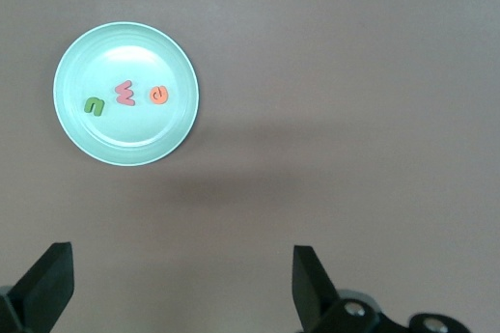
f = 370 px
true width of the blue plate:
20 cm
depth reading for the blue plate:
53 cm
